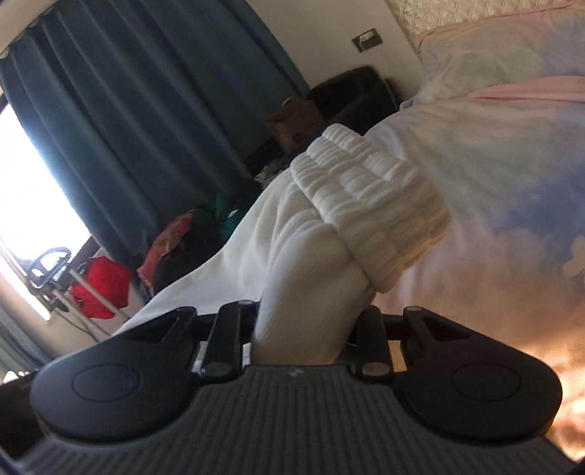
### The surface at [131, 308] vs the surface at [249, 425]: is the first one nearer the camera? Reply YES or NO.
NO

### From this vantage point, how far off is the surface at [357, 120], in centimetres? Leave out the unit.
110.2

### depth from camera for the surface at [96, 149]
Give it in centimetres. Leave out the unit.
118.8

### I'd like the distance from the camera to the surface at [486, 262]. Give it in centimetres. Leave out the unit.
26.4

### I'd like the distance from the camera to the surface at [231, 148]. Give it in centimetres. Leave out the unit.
157.1

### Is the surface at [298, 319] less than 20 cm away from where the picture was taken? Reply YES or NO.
YES

